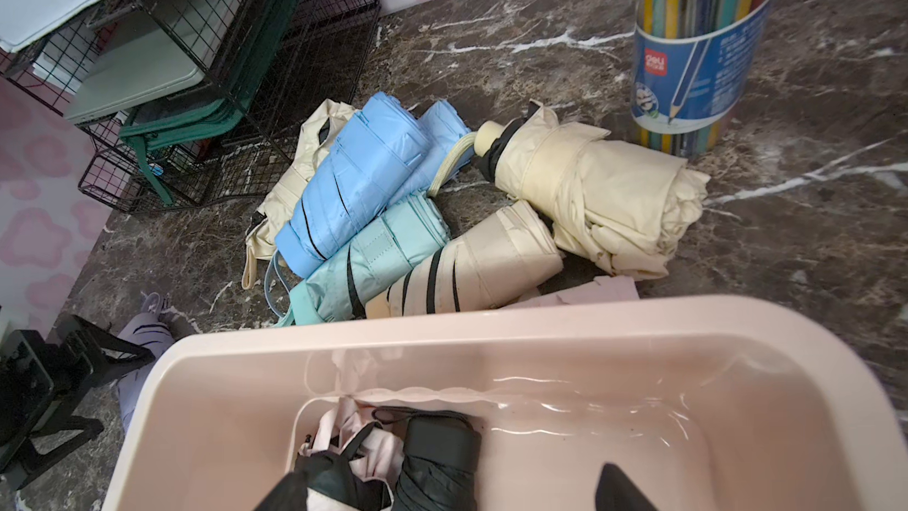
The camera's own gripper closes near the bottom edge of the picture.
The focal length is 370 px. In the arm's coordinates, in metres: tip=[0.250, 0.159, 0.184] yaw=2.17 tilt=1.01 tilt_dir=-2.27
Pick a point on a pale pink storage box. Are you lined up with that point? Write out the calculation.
Pale pink storage box: pixel (228, 364)
Going straight down, the gripper lands at: (548, 495)
Error right in the image ≈ -0.143 m
Error up in the image ≈ 0.058 m
Image right, in the arm's axes = (cos(yaw), sin(yaw)) = (cos(2.17), sin(2.17)) = (-0.564, 0.826)
Image up, in the arm's axes = (-sin(yaw), cos(yaw)) = (-0.826, -0.564)
Move = error right × image right + error up × image up = -0.143 × (-0.564, 0.826) + 0.058 × (-0.826, -0.564) = (0.033, -0.151) m
New position = tip + move = (0.250, 0.159) + (0.033, -0.151) = (0.283, 0.008) m
Length of the move = √(0.033² + (-0.151)²) = 0.155 m
Lined up (within 0.02 m)? 0.155 ≥ 0.02, so no
